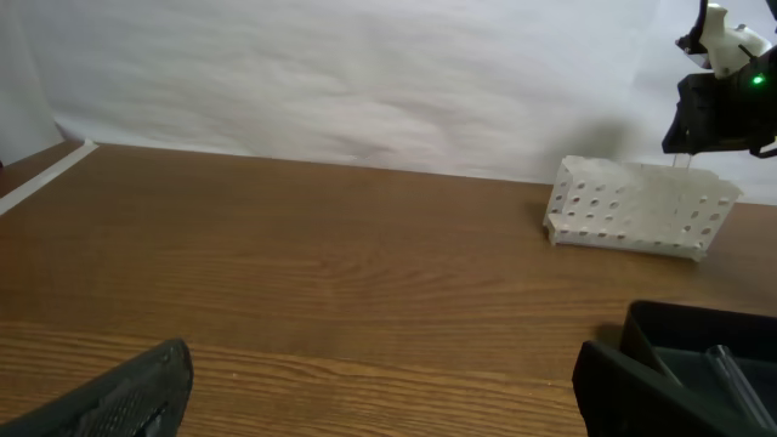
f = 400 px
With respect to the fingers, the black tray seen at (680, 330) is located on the right.
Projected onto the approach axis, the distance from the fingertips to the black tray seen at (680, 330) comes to 0.198 metres.
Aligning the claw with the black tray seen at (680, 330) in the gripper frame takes 0.242 metres right and 0.157 metres down.
